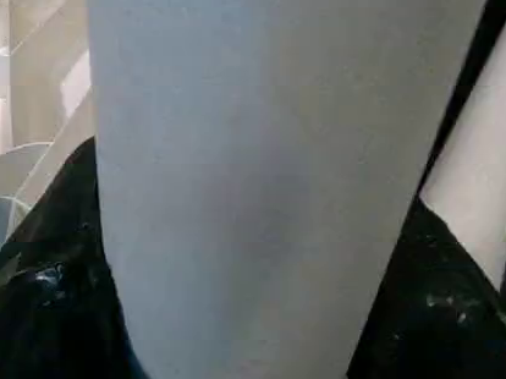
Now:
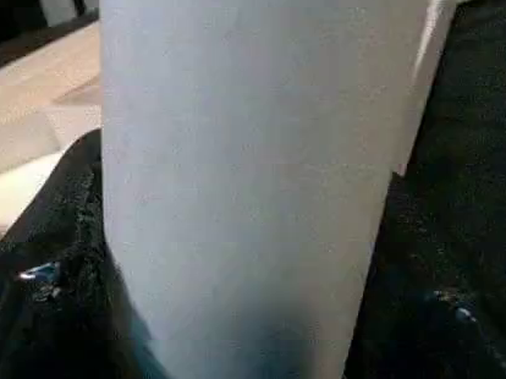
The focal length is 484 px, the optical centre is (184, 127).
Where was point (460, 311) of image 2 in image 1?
on the gripper
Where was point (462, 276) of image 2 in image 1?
on the gripper
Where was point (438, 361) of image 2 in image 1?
on the gripper
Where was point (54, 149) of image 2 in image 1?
out of view
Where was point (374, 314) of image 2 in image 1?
on the gripper
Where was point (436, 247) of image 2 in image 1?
on the gripper
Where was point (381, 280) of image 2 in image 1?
on the gripper
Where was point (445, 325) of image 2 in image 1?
on the gripper
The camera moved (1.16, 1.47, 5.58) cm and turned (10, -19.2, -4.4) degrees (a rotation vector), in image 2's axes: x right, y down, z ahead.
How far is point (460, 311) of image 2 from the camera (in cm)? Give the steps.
Same point in image 1: it moves with the camera, so can't triangulate
Estimated depth ≈ 5.9 cm
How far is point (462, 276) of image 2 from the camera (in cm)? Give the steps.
Same point in image 1: it moves with the camera, so can't triangulate
Estimated depth ≈ 6.3 cm
